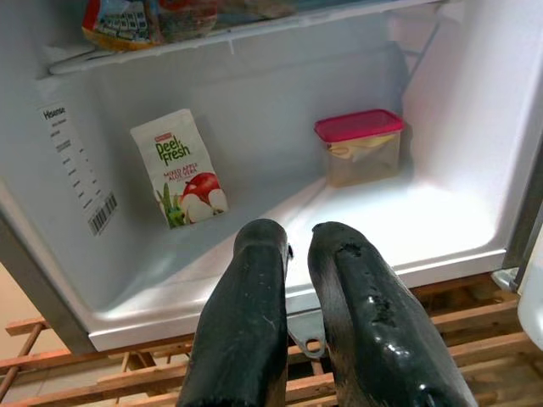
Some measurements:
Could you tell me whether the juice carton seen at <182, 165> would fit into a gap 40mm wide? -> no
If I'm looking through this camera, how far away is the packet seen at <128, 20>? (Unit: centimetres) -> Maybe 30.9cm.
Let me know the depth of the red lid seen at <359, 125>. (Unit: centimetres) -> Roughly 41.7cm.
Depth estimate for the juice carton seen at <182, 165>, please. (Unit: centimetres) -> It's roughly 39.0cm from the lens.
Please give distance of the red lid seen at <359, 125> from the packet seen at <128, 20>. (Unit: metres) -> 0.270m
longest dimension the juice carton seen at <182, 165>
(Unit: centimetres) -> It's about 12.4cm long.
